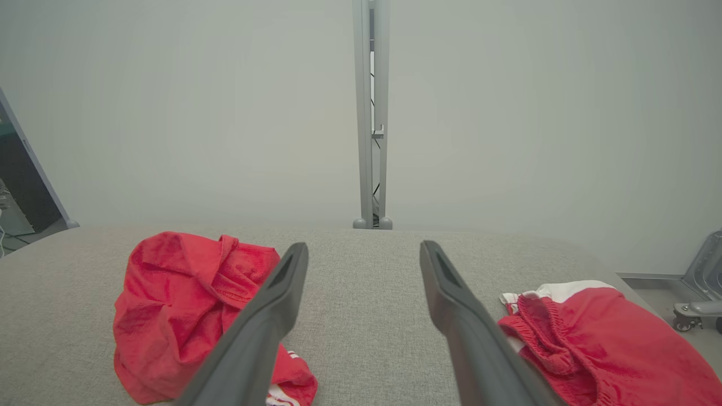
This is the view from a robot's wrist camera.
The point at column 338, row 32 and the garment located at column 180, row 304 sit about 63.0 cm from each other.
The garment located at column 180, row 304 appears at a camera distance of 22.3 cm.
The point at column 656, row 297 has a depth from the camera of 83.8 cm.
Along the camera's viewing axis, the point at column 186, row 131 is 73.6 cm out.
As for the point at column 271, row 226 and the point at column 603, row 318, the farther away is the point at column 271, row 226.
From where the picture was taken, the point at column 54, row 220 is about 141.0 cm away.
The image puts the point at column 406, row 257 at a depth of 42.0 cm.
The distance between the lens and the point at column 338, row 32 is 60.7 cm.
